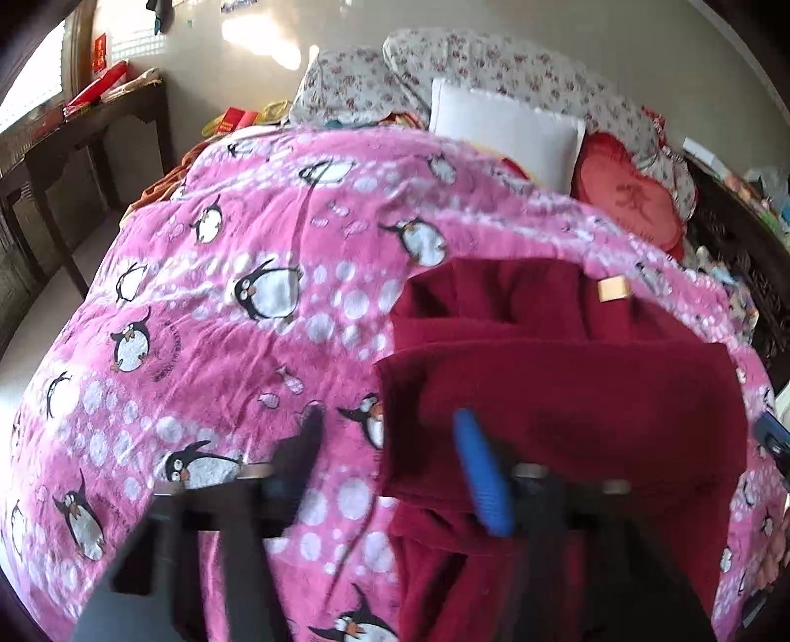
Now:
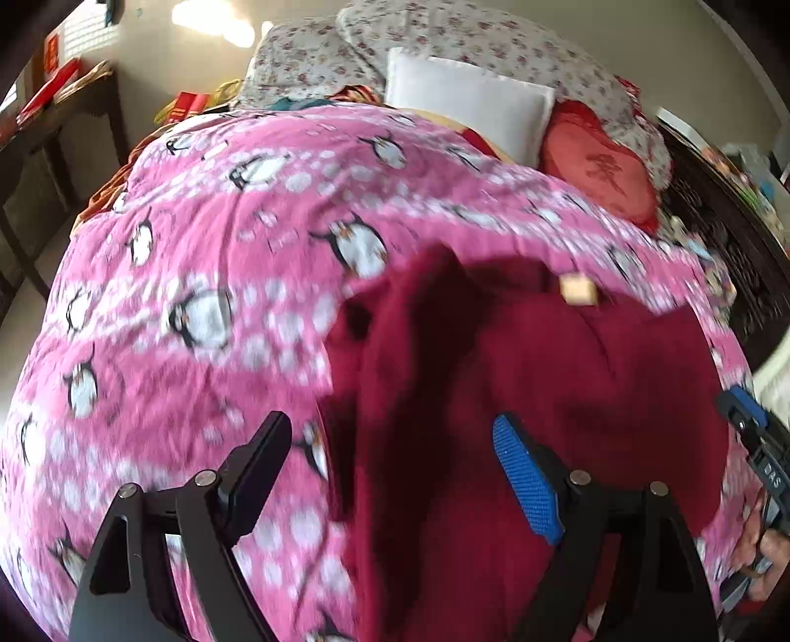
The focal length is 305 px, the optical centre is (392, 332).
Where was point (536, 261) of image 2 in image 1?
[575, 265]
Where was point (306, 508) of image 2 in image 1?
[357, 478]
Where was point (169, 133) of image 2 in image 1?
[228, 138]
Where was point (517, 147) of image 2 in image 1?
[552, 174]
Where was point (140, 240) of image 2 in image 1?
[207, 221]
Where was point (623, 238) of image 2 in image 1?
[650, 261]
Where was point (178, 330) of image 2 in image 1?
[242, 301]
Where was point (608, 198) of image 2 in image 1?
[637, 227]
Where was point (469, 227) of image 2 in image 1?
[515, 235]
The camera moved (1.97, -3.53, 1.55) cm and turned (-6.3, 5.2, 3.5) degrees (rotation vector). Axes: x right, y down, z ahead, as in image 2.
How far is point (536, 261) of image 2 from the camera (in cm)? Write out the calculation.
Match in image 1: (575, 265)
Lens distortion: too large to triangulate
Depth ≈ 20.8 cm
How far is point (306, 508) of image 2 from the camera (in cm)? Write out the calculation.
Match in image 1: (357, 478)
Lens distortion: too large to triangulate
Depth ≈ 15.3 cm
